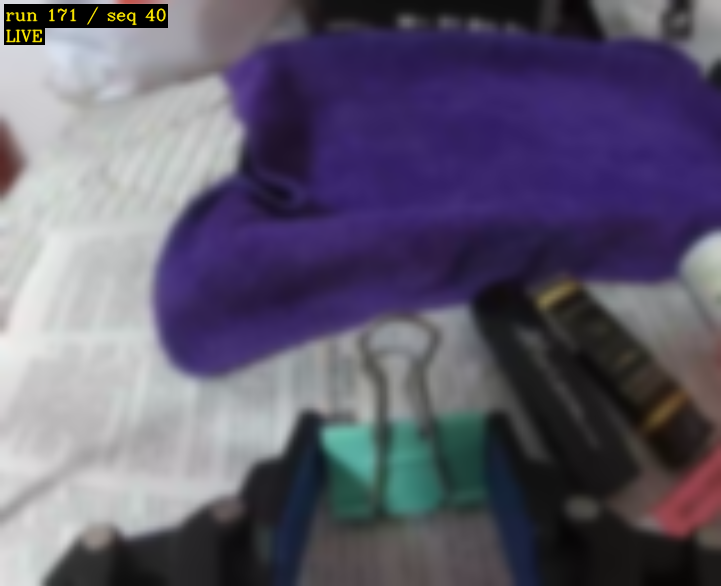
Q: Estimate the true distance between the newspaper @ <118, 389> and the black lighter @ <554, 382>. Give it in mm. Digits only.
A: 142
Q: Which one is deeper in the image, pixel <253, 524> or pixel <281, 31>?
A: pixel <281, 31>
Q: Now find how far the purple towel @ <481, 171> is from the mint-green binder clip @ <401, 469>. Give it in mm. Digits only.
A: 149
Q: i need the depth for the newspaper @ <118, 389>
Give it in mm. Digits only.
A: 135
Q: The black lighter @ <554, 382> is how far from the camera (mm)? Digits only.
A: 120
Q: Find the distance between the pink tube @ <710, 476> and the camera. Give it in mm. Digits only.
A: 90
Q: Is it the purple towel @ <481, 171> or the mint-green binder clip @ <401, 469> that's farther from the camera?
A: purple towel
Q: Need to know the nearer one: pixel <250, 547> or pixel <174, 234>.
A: pixel <250, 547>
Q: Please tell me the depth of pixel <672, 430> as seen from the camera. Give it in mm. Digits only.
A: 105
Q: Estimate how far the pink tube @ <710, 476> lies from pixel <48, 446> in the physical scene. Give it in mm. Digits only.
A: 211
